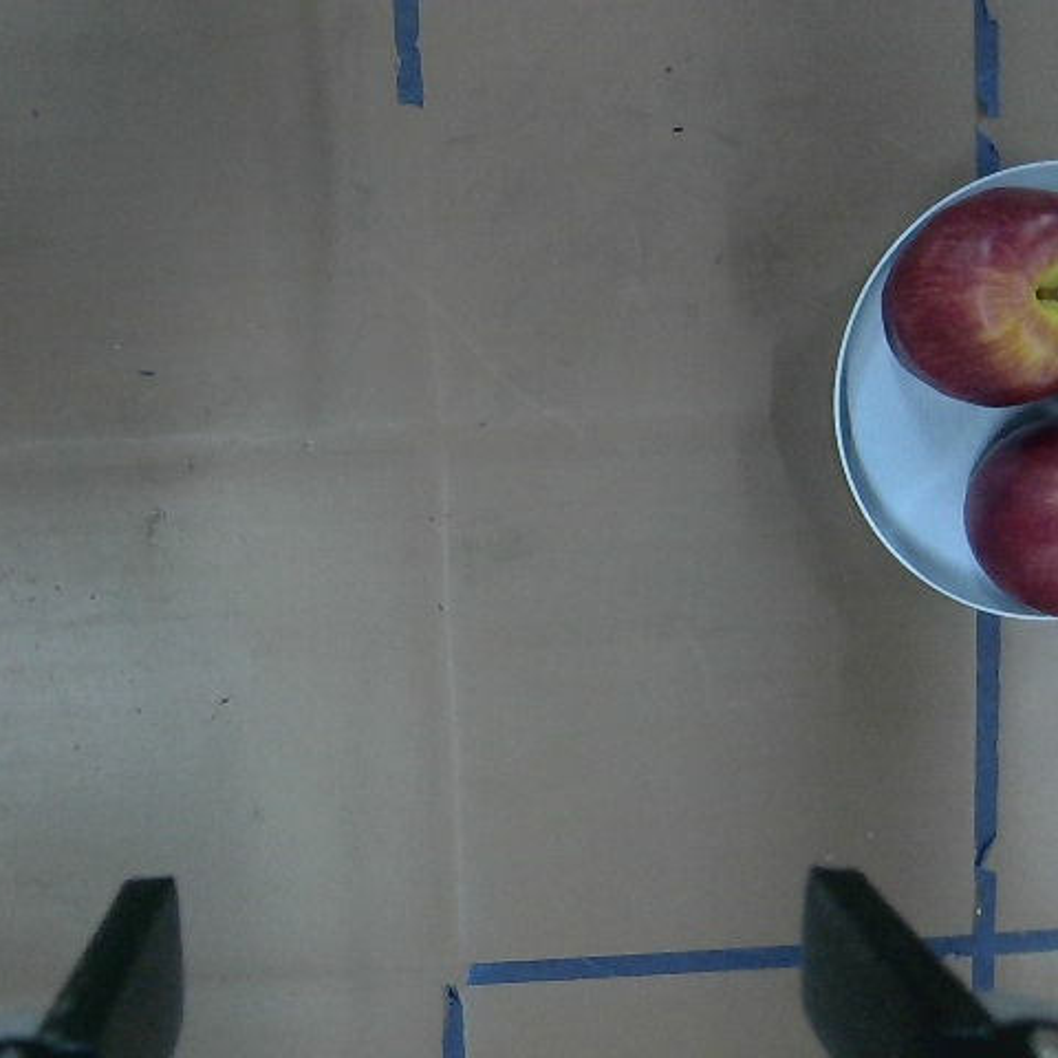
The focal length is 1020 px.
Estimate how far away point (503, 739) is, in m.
0.436
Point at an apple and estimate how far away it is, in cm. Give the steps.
Pixel: (995, 303)
Edge pixels: (996, 188), (996, 406)
Apparent span = 406 − 188 = 218 px
Real span ≈ 7.8 cm
Distance from the camera = focal length × real span / apparent span = 1020 × 7.8 / 218 = 36.5 cm
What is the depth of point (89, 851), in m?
0.438
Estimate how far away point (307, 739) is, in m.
0.435
